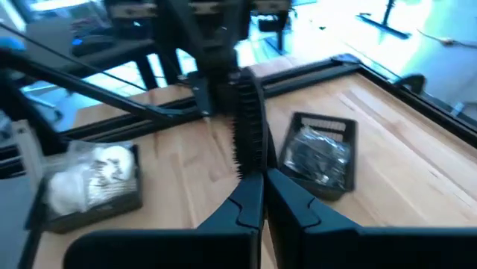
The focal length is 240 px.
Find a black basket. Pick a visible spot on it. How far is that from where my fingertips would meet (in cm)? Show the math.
Where the fingertips would meet: at (267, 176), depth ≈ 10.9 cm
Black basket: at (338, 128), depth ≈ 43.7 cm
Ahead = object depth − fingertip depth = 43.7 − 10.9 = 32.8 cm
Right of the fingertips ≈ 16.0 cm
Down from the fingertips ≈ -3.0 cm
Straight-line distance = √(ahead² + right² + down²) = √(32.8² + 16.0² + (-3.0)²) = 36.6 cm
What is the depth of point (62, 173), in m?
0.36
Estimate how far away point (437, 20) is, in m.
2.82
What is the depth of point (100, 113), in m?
0.59
